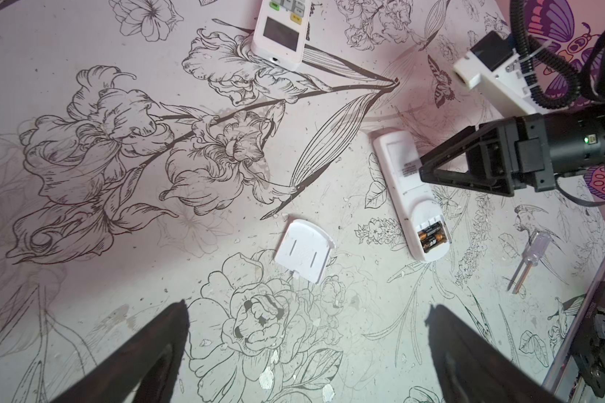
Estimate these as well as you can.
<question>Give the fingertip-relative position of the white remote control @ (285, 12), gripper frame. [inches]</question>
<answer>left by 0.8in; up by 4.7in; forward by 10.2in</answer>
